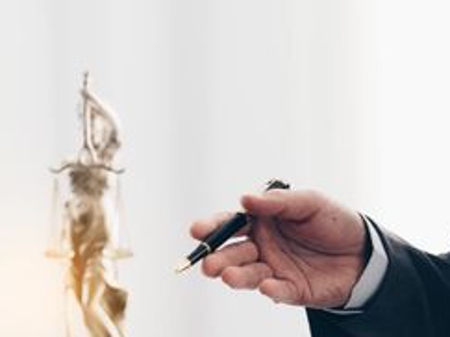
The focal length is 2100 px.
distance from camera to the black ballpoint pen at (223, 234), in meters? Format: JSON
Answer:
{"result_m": 1.59}
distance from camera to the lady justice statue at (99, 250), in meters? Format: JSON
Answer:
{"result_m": 2.02}
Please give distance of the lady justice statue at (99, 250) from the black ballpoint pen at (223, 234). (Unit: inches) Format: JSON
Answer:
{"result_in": 18}
